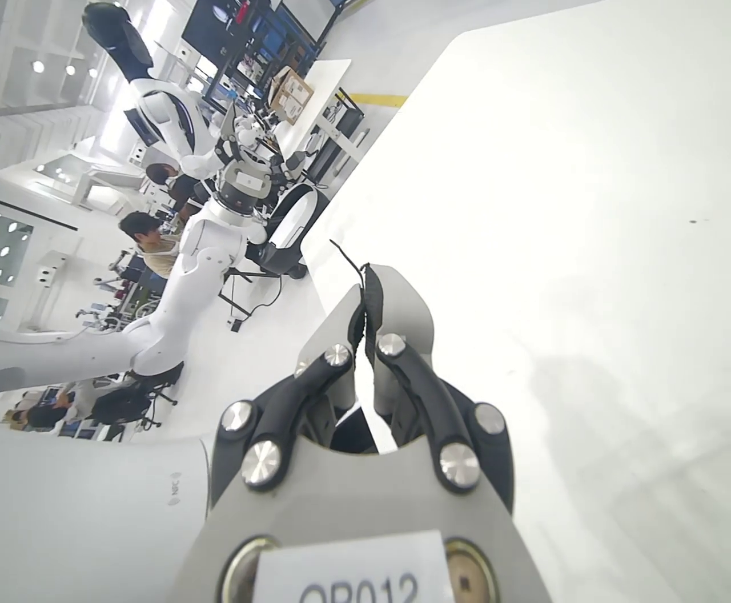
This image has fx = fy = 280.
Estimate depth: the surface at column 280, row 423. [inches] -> roughly 2.6 in
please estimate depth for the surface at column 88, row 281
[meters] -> roughly 3.924 m
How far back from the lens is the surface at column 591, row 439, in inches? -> roughly 7.6 in
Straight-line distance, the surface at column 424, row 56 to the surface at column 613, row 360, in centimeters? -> roughly 236.6 cm
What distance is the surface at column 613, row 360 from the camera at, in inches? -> roughly 7.9 in
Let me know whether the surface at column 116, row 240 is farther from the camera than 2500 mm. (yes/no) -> yes
